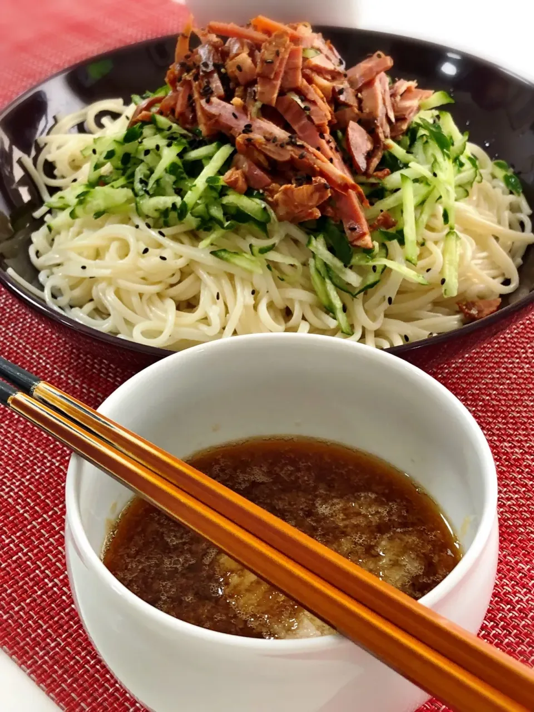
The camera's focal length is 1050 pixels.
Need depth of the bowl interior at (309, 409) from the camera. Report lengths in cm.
Maybe 28.2 cm.
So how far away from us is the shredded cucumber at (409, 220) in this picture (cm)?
Around 37.6 cm.
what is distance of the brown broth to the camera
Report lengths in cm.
It's about 26.6 cm away.
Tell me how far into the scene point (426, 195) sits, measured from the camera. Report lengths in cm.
Somewhere near 38.8 cm.
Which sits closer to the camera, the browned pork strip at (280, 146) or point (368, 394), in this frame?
The nearer one is point (368, 394).
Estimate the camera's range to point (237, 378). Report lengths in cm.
Depth: 27.3 cm.
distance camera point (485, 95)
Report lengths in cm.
Approximately 43.8 cm.
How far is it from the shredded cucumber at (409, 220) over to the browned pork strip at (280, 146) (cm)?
It's about 5.3 cm.
